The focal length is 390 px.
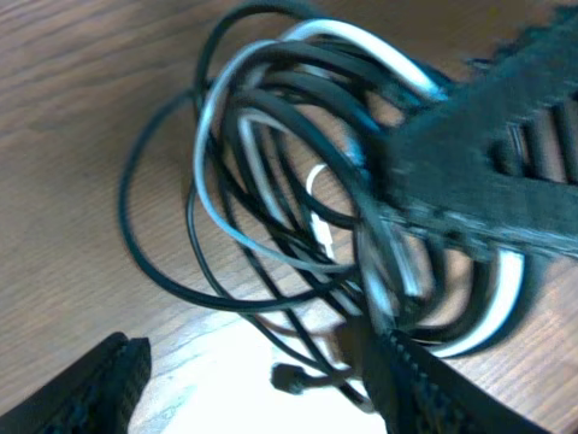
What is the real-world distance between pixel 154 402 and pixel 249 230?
0.13 m

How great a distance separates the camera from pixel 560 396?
0.30 meters

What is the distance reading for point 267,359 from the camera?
262mm

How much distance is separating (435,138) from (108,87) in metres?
0.25

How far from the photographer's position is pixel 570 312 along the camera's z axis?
0.30 meters

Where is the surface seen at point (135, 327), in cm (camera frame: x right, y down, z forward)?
(-10.1, 7.2, 24.8)

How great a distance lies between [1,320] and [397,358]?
25.9 cm

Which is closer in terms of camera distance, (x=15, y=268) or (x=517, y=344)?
(x=15, y=268)

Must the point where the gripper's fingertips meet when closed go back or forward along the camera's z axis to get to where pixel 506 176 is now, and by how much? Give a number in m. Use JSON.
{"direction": "back", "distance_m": 0.025}

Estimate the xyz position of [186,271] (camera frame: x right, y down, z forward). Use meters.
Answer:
(-0.069, 0.037, 0.257)

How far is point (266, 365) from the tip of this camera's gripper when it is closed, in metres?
0.18

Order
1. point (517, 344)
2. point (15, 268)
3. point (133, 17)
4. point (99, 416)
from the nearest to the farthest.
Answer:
point (99, 416) → point (15, 268) → point (133, 17) → point (517, 344)

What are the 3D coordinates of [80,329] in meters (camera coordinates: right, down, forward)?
(-0.135, 0.073, 0.242)

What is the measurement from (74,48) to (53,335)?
0.19 metres

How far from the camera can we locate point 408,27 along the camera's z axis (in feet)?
0.99

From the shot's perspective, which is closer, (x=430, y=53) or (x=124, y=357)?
(x=124, y=357)

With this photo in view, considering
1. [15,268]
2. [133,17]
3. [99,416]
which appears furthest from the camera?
[133,17]

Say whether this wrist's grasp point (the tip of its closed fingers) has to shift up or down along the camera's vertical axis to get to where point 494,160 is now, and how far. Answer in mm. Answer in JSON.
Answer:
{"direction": "up", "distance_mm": 44}

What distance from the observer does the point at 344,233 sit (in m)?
0.28

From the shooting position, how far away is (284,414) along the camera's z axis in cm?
26.1

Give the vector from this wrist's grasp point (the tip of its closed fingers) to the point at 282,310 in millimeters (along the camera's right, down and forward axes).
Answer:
(4, 29, 169)

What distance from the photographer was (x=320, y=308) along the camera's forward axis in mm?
272

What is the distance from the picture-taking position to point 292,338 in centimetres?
26.7

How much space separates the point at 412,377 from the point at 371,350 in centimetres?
2.1

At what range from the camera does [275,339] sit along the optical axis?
0.26m

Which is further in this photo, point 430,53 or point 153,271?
point 430,53

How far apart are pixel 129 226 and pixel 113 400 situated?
0.19 m
